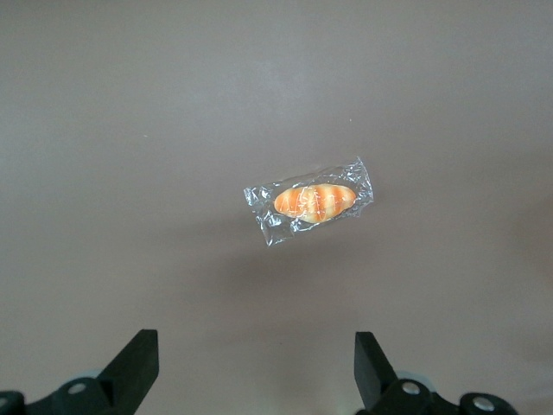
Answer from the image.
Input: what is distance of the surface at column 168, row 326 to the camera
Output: 61.2 centimeters
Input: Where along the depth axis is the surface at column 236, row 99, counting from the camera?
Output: 53.2 centimeters
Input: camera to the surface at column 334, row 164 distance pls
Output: 55.8 centimeters
